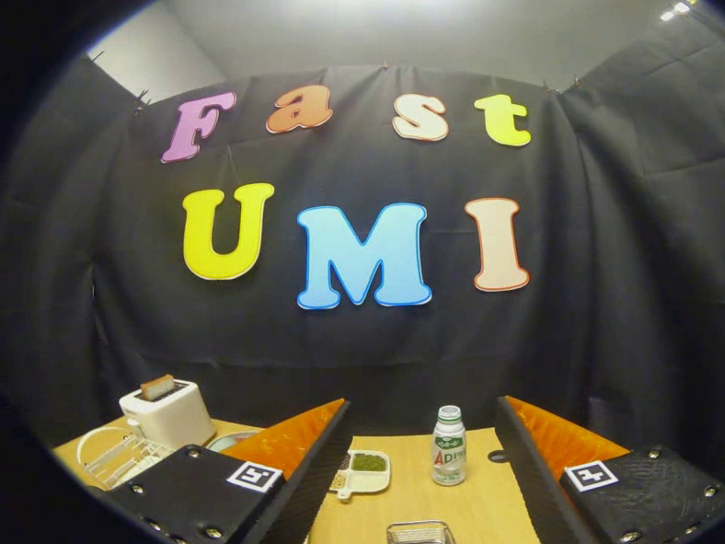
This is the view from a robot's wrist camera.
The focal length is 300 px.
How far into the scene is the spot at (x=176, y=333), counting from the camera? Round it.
78 centimetres

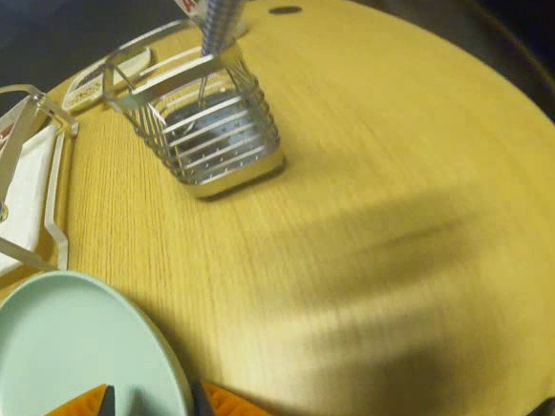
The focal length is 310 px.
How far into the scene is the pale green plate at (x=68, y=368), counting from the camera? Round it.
14 centimetres

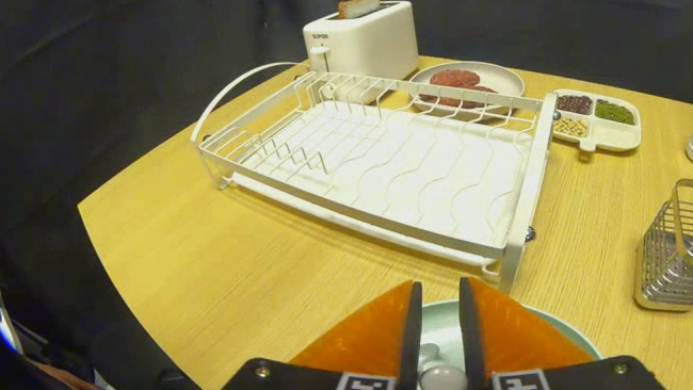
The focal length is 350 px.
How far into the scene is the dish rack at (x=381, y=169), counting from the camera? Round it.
42 centimetres

